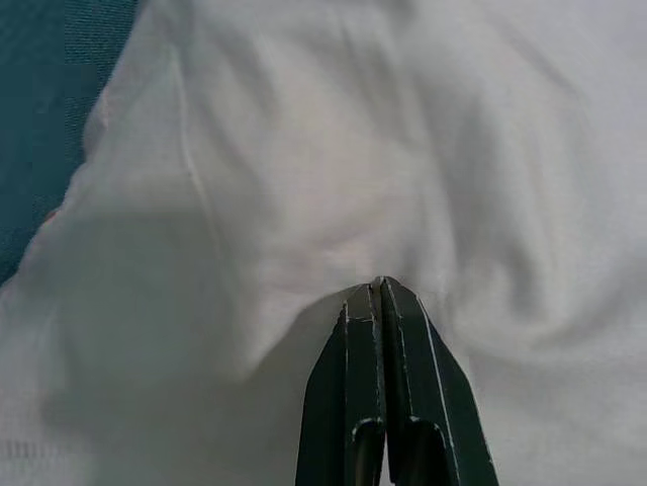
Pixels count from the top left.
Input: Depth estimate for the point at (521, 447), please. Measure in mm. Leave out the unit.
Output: 101
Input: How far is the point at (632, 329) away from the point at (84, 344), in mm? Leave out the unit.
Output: 139
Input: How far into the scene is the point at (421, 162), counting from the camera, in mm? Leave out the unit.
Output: 95
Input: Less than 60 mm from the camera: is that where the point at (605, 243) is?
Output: No.
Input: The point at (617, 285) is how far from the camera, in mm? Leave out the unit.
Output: 100
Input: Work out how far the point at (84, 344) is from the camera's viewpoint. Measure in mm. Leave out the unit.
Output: 105
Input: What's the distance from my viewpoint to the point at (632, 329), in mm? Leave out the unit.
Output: 101
